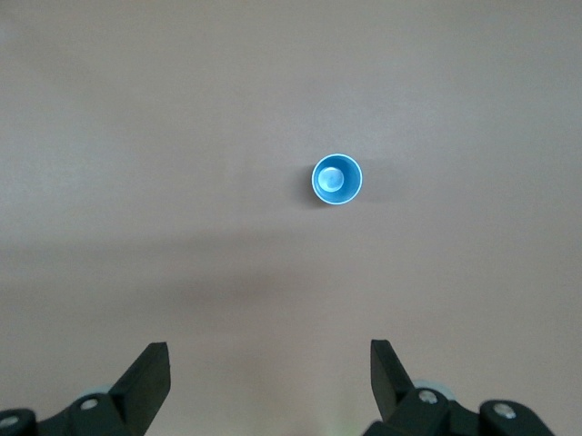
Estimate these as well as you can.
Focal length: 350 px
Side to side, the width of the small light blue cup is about nine centimetres.
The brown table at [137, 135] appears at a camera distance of sixty-five centimetres.
